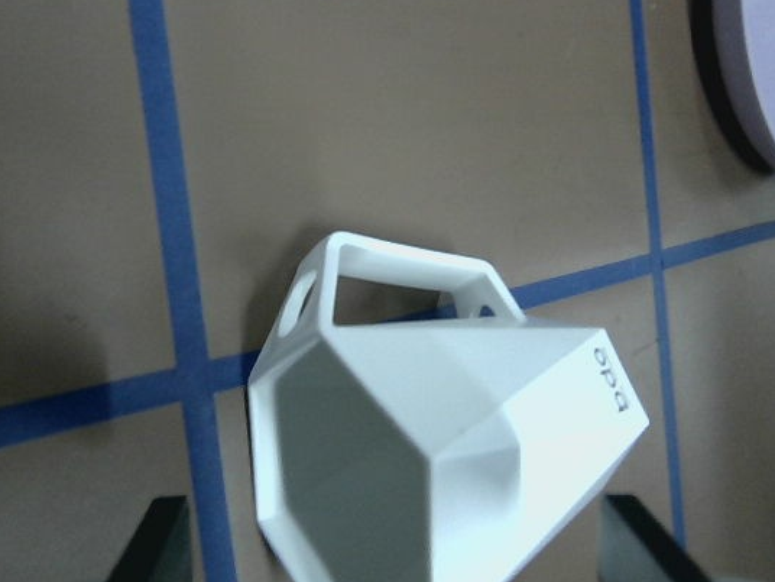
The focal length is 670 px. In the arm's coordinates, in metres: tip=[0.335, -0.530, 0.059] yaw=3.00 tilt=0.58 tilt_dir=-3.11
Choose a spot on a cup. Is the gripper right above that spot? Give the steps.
Cup: pixel (457, 449)
Spot straight below the gripper: (396, 503)
Error right in the image ≈ 0.009 m
Error up in the image ≈ 0.013 m
Image right, in the arm's axes = (cos(yaw), sin(yaw)) = (cos(3.00), sin(3.00)) = (-0.990, 0.141)
Image up, in the arm's axes = (-sin(yaw), cos(yaw)) = (-0.141, -0.990)
Move = error right × image right + error up × image up = 0.009 × (-0.990, 0.141) + 0.013 × (-0.141, -0.990) = (-0.011, -0.012) m
New position = tip + move = (0.335, -0.530) + (-0.011, -0.012) = (0.324, -0.542) m
Distance to move = √((-0.011)² + (-0.012)²) = 0.016 m
Lined up (within 0.02 m)? 0.016 < 0.02, so yes
